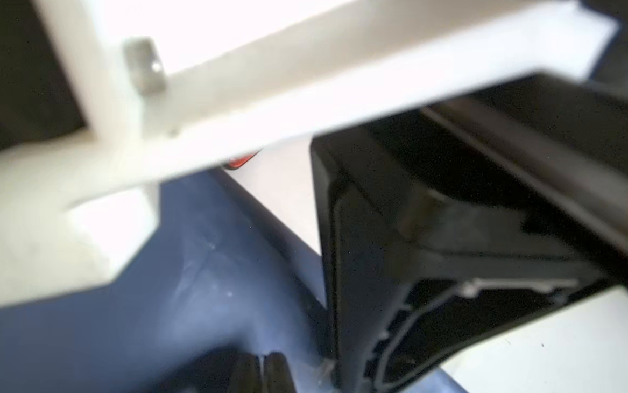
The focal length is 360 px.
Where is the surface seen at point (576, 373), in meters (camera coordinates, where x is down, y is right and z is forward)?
(0.116, 0.182, 0.297)

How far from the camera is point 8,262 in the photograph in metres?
0.045

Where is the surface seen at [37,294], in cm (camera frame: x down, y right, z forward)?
(1.4, -4.1, 4.9)

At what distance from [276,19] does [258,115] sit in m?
0.018

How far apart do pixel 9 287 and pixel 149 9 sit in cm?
4.3

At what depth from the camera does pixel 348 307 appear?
0.089 meters

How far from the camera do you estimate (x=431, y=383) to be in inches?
5.41

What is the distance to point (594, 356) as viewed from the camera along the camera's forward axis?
0.313m

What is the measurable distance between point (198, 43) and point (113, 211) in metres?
0.026

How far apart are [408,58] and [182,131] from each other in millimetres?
29

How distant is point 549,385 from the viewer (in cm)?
27.9

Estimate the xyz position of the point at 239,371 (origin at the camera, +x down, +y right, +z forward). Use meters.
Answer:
(0.038, -0.018, 0.086)

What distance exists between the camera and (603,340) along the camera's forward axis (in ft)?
1.065

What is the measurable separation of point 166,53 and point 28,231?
3.0cm

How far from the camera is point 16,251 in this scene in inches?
1.76

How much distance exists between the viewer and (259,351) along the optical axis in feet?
0.400

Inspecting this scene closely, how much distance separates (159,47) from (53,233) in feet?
0.093

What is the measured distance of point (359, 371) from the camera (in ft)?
0.327
